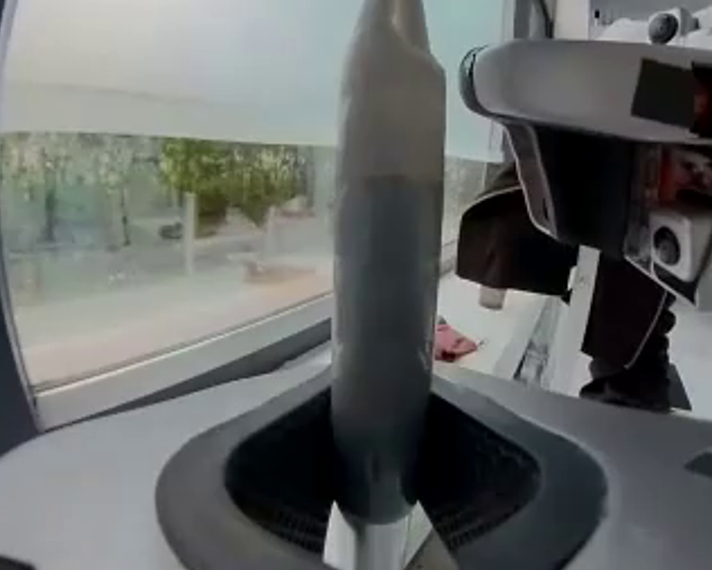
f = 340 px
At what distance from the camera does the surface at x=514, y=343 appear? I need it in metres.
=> roughly 0.744 m
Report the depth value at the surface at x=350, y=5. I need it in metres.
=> roughly 0.511 m
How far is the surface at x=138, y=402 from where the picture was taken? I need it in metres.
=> roughly 0.414 m
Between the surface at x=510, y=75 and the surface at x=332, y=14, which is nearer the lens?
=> the surface at x=510, y=75
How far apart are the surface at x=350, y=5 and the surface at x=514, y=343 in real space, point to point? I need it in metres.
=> roughly 0.807 m
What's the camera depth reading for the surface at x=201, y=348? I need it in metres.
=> roughly 0.523 m
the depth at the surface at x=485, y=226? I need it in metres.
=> roughly 0.374 m
